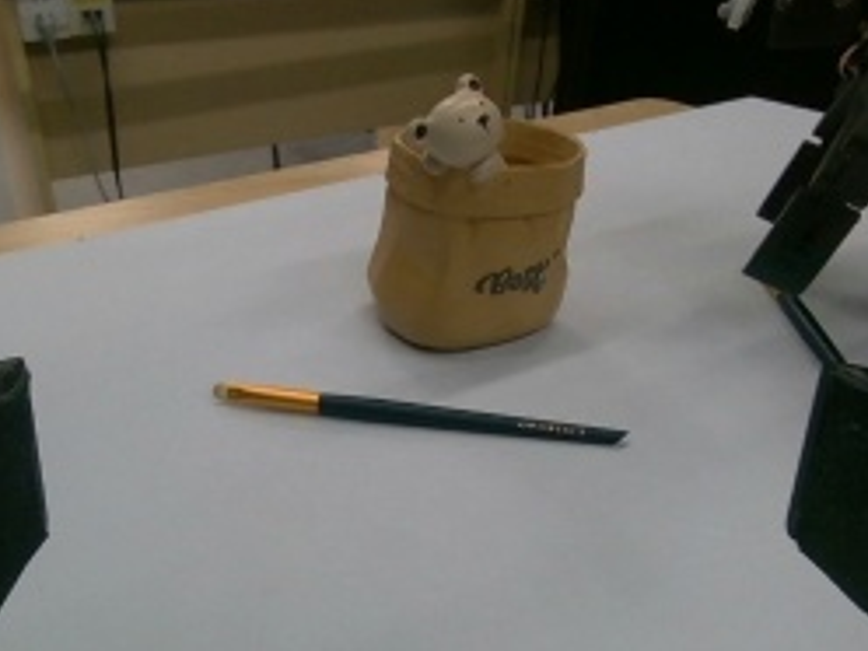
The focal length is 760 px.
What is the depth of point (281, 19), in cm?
161.1
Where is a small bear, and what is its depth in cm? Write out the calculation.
Location: (456, 134)
Endpoints: (435, 105), (495, 169)
Size in pixels = sqrt((495 - 435)^2 + (169 - 105)^2) = 88 px
True size ≈ 3.1 cm
Depth = focal length * true size / size in pixels = 760 * 3.1 / 88 = 26.8 cm
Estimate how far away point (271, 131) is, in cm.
173.5
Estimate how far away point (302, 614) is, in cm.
20.8
